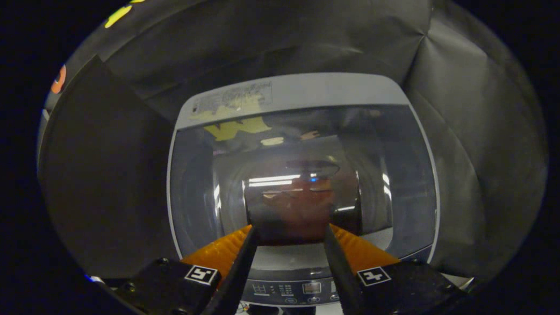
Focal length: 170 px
closer one? the square black-and-white marker tag at 201,273 / the surface at 282,51 The square black-and-white marker tag at 201,273
Is the surface at 351,42 at less than 70cm from the camera? Return a boolean. True
Checking: how far is the surface at 363,61 from the square black-and-white marker tag at 201,273? 66.4cm
Does the surface at 235,270 fall at a range of less than 4cm from the camera? Return a boolean. False
Please tell me whether the surface at 182,71 or the surface at 425,106 is farther from the camera. The surface at 182,71
Checking: how far is the surface at 363,61 from my camera right now? 44.4cm
what is distance between the surface at 235,270 and the surface at 425,106 66.2cm
